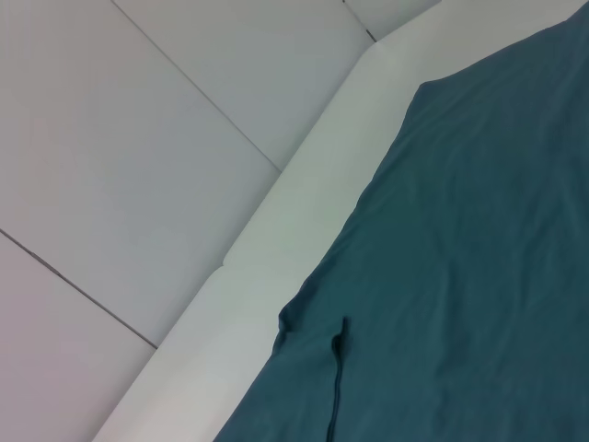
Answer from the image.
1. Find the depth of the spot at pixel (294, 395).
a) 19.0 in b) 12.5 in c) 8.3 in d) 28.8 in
a
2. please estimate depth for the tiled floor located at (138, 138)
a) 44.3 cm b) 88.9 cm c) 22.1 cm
b
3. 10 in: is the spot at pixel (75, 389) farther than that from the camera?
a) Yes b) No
a
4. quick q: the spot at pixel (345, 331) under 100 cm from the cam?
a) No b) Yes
b
